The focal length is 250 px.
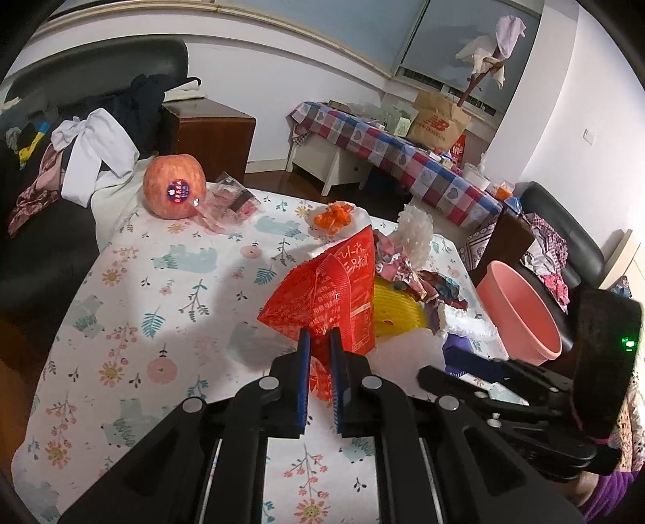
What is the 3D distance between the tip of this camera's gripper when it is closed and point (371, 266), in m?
0.059

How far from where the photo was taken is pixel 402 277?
0.743 feet

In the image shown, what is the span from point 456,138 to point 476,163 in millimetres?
336

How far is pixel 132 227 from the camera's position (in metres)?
0.214

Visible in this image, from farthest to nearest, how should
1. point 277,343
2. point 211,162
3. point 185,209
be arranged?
point 211,162
point 185,209
point 277,343

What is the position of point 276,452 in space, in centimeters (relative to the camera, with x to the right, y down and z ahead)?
(-2.9, 11.7, 13.1)

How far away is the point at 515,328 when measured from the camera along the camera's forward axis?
0.885 ft

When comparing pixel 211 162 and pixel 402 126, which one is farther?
pixel 402 126

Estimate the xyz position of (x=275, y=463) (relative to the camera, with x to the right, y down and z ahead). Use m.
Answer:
(-0.029, 0.123, 0.124)

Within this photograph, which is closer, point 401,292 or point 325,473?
point 325,473

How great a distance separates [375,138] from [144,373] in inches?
51.99

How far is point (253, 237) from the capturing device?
274 millimetres

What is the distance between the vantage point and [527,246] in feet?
2.557

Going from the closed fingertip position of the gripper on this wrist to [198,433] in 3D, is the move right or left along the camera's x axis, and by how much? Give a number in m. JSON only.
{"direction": "left", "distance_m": 0.035}

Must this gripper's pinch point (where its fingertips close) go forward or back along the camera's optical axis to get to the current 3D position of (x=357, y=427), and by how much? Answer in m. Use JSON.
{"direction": "back", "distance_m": 0.064}

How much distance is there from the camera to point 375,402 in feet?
0.238

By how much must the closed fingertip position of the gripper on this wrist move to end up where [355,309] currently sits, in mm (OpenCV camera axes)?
(21, -13, 16)

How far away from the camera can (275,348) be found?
19.0cm

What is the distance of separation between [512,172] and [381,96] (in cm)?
125.7

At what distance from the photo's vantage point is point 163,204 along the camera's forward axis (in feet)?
0.719

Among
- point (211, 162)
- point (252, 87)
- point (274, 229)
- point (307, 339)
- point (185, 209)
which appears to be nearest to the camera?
point (307, 339)

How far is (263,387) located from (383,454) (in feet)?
0.144

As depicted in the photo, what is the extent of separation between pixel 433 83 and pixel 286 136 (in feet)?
4.151

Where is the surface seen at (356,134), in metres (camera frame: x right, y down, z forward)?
(0.193, -0.751, 1.185)

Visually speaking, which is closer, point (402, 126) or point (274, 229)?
point (274, 229)

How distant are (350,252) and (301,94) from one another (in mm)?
1571

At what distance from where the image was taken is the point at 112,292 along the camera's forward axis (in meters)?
0.161
